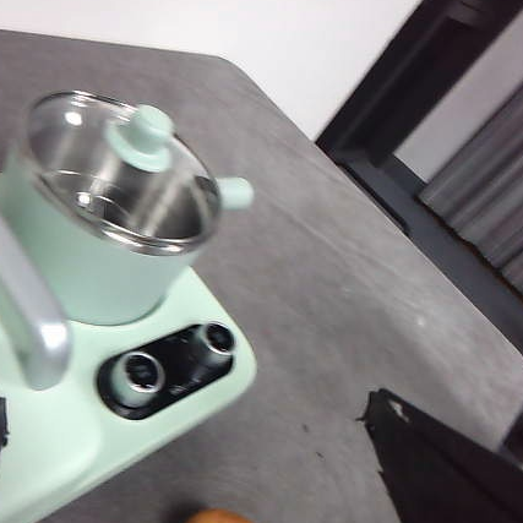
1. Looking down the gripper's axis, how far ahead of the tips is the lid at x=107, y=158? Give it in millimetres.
Approx. 287 millimetres.
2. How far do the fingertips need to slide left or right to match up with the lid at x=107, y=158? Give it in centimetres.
Left: 6 centimetres.
